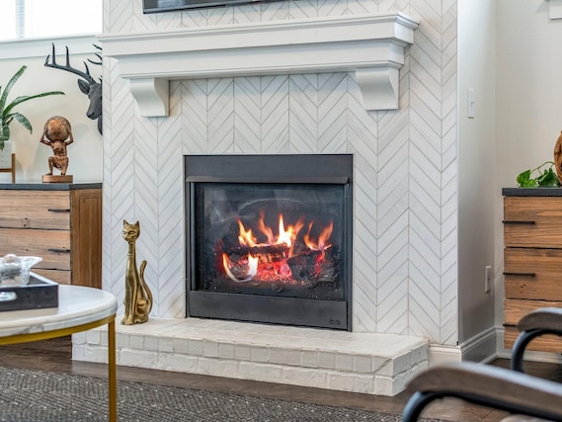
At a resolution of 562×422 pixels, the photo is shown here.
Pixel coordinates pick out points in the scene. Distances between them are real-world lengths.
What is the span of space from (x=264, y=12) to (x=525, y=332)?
2.47 meters

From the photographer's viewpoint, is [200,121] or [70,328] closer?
[70,328]

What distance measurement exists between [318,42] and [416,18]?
412 mm

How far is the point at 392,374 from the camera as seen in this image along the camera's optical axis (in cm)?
327

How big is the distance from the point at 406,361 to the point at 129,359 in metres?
1.19

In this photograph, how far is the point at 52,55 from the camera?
4695 mm

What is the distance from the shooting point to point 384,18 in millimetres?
3339

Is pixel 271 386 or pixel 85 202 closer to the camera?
pixel 271 386

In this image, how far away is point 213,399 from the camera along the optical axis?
10.6 feet

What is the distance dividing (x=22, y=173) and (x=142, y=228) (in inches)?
51.3

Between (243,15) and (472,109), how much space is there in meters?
1.05

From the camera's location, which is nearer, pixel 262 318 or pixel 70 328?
pixel 70 328

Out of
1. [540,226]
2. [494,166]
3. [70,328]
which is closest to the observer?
[70,328]

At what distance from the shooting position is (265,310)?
12.7 ft

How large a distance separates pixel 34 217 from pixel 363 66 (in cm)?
184

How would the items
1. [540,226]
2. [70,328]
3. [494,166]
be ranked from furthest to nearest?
[494,166] → [540,226] → [70,328]

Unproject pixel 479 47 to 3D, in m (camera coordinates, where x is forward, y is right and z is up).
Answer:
(3.74, 0.83, 0.69)

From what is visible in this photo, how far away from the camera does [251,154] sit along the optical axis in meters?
3.88

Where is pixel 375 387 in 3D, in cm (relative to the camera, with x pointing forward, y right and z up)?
(330, 35, -65)

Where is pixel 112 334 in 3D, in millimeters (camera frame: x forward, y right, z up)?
(2575, -486, -355)

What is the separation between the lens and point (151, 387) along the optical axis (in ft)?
11.2

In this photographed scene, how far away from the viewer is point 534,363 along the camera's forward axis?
12.6ft

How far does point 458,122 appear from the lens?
3505mm
